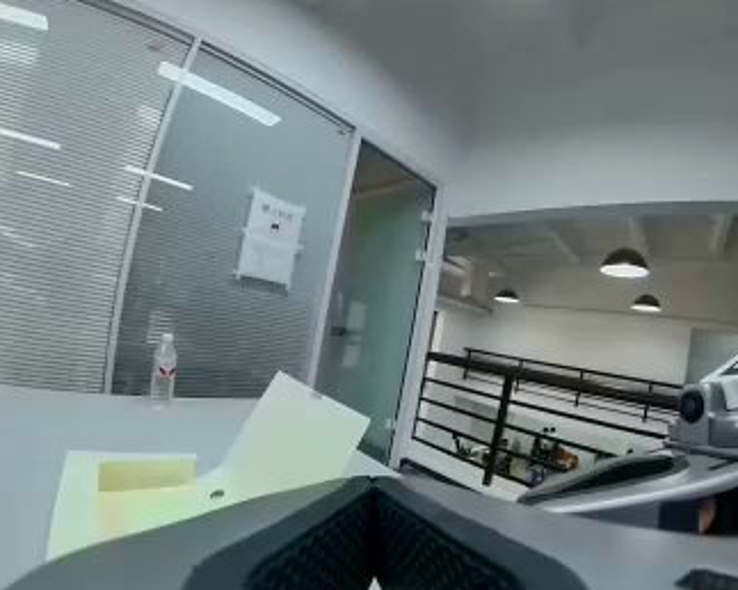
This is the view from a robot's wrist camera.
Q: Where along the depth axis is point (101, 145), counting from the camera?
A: 121.0 cm
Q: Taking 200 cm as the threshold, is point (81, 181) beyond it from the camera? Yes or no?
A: no
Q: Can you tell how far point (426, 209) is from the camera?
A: 274.4 cm
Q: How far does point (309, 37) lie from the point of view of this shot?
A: 187.4 cm
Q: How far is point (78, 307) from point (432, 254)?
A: 230.1 cm
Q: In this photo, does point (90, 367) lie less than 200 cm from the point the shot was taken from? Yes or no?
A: yes
